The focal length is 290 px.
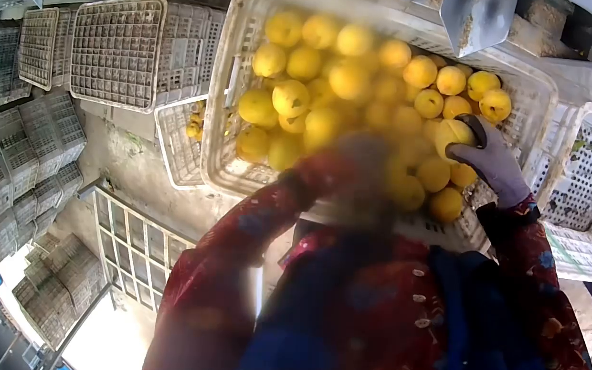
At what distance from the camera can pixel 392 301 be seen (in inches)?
9.66

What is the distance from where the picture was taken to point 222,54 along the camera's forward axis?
0.407 m

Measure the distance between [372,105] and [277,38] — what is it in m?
0.225

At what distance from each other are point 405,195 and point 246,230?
32.1cm

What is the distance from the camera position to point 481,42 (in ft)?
0.800

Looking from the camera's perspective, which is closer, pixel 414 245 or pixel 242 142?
pixel 414 245

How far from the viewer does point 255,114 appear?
0.527m

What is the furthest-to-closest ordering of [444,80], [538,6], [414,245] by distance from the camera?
[444,80]
[414,245]
[538,6]

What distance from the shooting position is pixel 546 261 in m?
0.273

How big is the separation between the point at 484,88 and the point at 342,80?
0.284 meters

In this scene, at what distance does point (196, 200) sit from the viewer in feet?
6.263

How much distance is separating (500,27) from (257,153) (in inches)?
18.96

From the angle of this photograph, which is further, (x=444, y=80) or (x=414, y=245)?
(x=444, y=80)

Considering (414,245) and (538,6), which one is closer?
(538,6)

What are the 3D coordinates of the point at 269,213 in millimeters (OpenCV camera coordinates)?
(-34, 36, 369)

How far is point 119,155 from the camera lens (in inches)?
76.84

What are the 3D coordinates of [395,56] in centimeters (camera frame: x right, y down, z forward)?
(18.3, -24.6, 49.8)

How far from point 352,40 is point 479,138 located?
27.0 centimetres

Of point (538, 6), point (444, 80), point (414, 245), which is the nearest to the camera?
point (538, 6)

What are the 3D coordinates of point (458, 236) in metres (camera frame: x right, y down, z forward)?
(0.309, 0.105, 0.500)

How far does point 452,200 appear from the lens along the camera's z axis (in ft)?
1.764

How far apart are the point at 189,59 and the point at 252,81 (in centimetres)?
51.8

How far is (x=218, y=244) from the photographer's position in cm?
34.0
